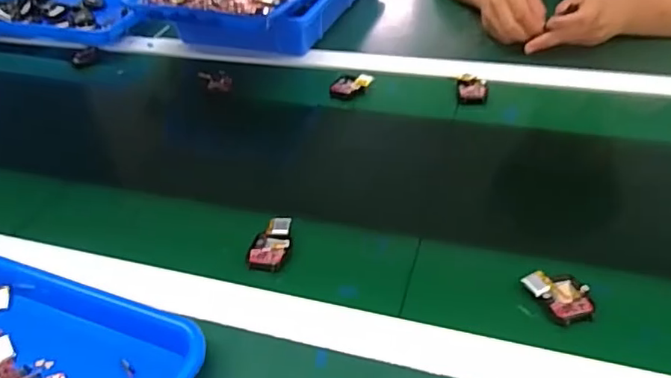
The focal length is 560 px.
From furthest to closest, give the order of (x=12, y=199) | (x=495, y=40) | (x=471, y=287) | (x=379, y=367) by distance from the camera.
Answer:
(x=495, y=40), (x=12, y=199), (x=471, y=287), (x=379, y=367)

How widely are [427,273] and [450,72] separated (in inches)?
12.97

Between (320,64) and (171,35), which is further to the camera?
(171,35)

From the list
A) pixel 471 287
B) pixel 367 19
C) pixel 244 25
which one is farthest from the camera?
pixel 367 19

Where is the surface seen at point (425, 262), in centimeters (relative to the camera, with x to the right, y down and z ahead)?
(8.1, 6.6, 50.5)

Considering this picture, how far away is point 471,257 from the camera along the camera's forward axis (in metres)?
0.51

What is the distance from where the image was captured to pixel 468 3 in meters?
0.88

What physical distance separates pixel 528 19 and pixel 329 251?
0.44 m

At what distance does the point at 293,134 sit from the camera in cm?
88.5

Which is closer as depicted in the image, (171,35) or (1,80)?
(1,80)

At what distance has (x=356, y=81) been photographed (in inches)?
28.72

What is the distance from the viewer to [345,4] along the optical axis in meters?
0.89

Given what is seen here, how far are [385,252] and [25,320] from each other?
0.32 meters

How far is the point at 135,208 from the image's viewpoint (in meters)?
0.61

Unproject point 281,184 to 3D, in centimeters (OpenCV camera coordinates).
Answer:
(-8.8, -0.8, 90.3)

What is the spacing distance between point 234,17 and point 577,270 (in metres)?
0.49

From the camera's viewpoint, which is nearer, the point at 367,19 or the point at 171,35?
the point at 171,35

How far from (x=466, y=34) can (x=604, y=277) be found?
0.48m

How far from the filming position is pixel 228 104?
0.81 metres

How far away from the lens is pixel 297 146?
0.90 meters

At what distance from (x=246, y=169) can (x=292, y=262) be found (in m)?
0.37

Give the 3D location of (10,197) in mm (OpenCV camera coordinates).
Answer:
(-367, 10, 631)

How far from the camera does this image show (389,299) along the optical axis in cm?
47.8
